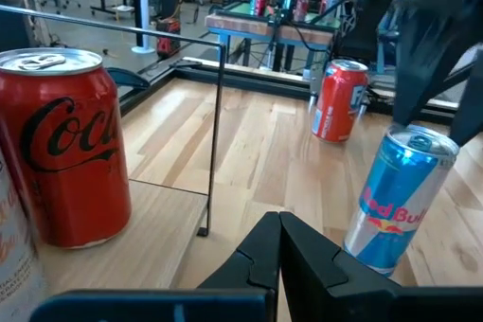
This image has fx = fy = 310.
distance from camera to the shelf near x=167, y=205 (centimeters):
26.7
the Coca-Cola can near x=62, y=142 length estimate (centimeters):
12.6
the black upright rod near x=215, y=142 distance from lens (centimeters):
24.9
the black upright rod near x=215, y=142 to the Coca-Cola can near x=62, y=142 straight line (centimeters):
11.2
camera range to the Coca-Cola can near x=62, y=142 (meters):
0.166
